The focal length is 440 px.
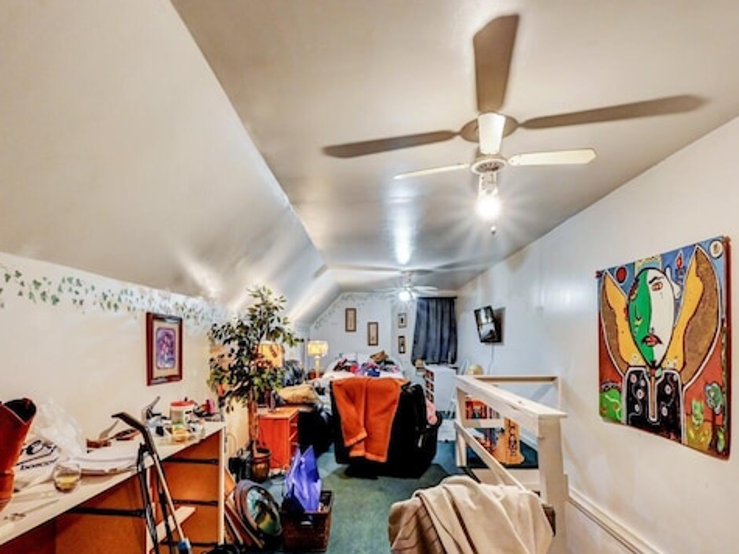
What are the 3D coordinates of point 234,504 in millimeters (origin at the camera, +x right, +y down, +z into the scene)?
(-893, 1497, 2800)

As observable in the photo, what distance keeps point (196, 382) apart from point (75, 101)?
2.42 m

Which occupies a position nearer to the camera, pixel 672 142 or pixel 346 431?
pixel 672 142

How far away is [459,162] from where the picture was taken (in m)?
2.41

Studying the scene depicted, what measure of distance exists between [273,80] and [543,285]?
3.33 metres

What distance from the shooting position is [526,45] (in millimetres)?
1416

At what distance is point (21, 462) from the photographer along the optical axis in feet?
4.90

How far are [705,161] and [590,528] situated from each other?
7.92 feet

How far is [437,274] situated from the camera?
21.5 feet

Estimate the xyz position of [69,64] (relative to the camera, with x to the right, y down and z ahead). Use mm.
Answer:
(-889, -626, 1263)

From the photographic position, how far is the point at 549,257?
398 centimetres

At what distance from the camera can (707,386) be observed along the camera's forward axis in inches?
81.9

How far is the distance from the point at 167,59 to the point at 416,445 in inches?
151

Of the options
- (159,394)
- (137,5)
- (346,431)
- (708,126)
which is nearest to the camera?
(137,5)

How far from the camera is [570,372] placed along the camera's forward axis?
3.49 m

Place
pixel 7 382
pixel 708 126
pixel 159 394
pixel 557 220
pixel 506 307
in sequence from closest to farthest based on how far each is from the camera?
pixel 7 382
pixel 708 126
pixel 159 394
pixel 557 220
pixel 506 307

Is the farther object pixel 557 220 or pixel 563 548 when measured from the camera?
pixel 557 220

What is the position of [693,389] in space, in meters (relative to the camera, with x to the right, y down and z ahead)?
(1.56, 0.55, 2.16)

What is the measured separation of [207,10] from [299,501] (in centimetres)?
273

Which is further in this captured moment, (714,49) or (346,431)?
(346,431)

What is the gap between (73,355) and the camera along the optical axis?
1.97m

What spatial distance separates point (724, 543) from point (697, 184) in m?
1.63

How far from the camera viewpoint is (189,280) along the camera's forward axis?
3072 millimetres
